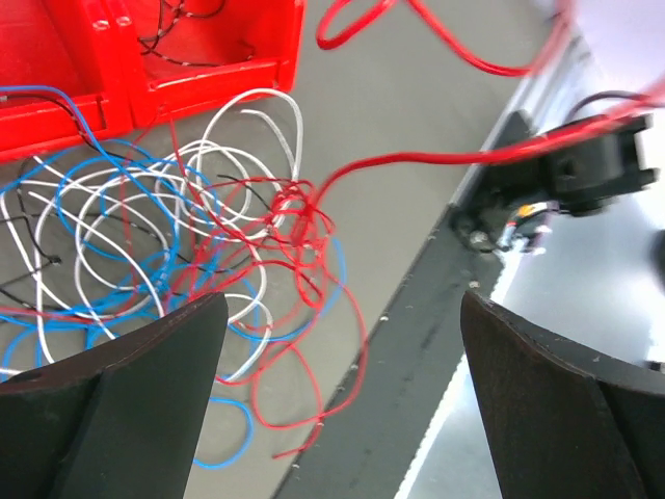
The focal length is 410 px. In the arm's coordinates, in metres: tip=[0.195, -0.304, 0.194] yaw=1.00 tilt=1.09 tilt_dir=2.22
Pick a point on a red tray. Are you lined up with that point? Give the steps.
Red tray: at (56, 42)
Going straight down, the gripper lands at: (211, 298)
Offset right in the picture ≈ -0.105 m
Offset up in the picture ≈ 0.160 m
Picture right, in the arm's axes = (cos(yaw), sin(yaw)) = (cos(1.00), sin(1.00)) = (0.540, 0.841)
Picture up, in the arm's axes = (-sin(yaw), cos(yaw)) = (-0.841, 0.540)
Move = offset right × picture right + offset up × picture up = -0.105 × (0.540, 0.841) + 0.160 × (-0.841, 0.540) = (-0.191, -0.002) m
Target = tip + move = (0.195, -0.304) + (-0.191, -0.002) = (0.004, -0.306) m
Length of the move = √((-0.191)² + (-0.002)²) = 0.191 m
Lined up (within 0.02 m)? 0.191 ≥ 0.02, so no
